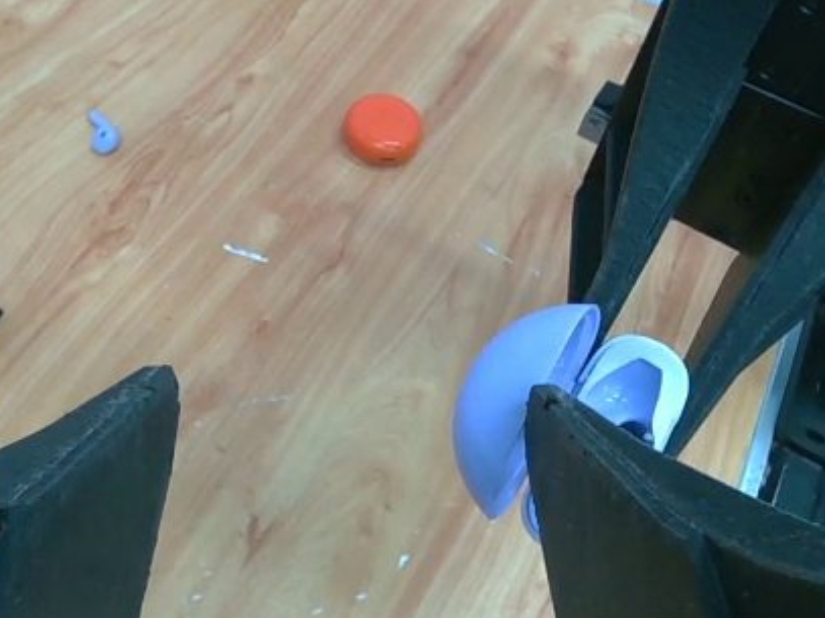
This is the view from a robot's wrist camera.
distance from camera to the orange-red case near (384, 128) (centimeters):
49
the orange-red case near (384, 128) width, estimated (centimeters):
5
